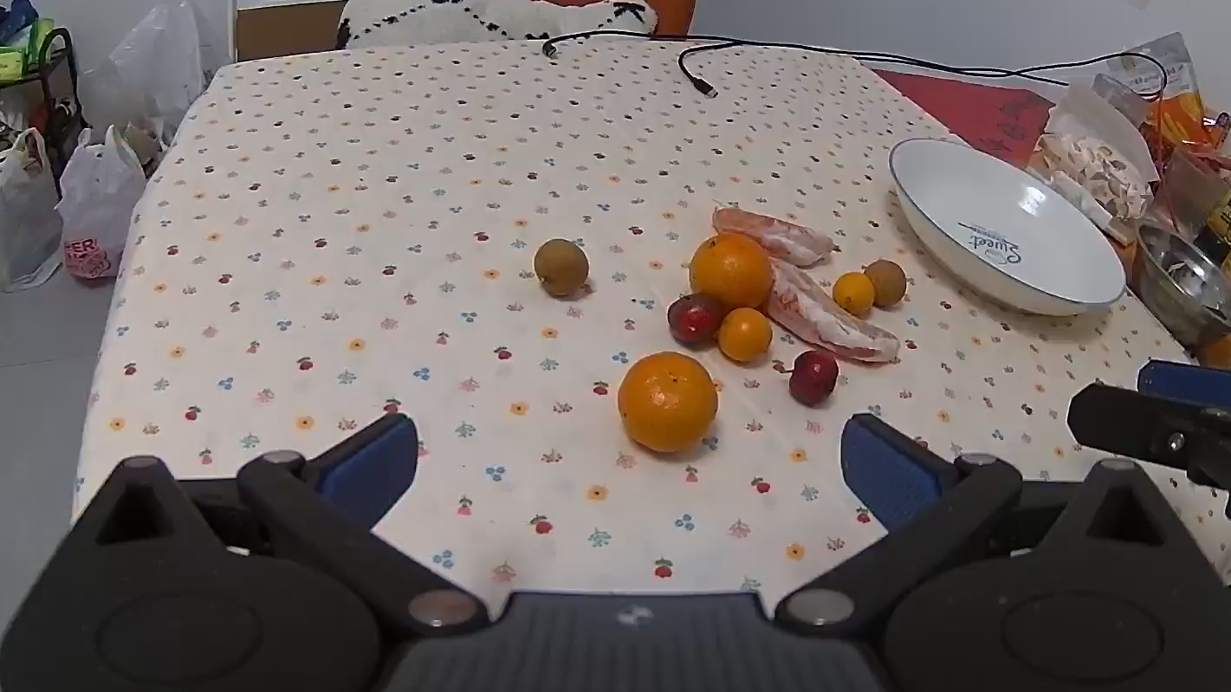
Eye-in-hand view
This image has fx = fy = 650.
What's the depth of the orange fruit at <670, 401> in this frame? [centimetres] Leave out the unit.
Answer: 24.0
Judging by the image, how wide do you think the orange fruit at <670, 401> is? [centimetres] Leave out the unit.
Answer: 3.8
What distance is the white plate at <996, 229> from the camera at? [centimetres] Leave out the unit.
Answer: 45.6
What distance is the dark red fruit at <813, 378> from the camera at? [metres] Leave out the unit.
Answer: 0.279
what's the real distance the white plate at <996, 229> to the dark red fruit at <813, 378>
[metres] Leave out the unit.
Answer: 0.284
